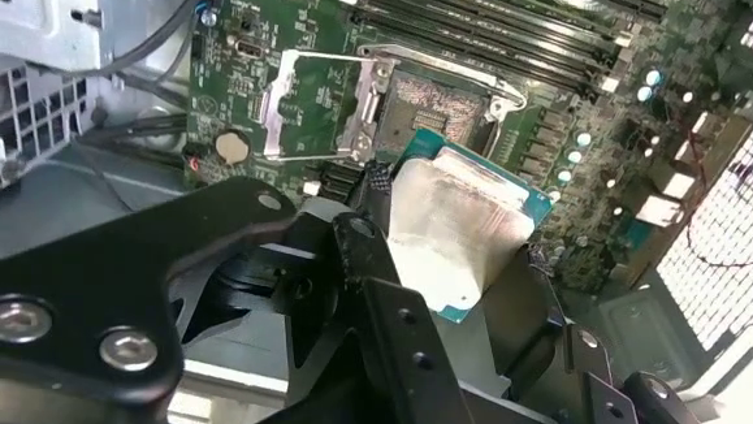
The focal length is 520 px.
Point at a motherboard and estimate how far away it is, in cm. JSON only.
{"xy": [565, 65], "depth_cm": 29.1}
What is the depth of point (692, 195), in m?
0.307
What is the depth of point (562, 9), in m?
0.274
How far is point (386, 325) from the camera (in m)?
0.081
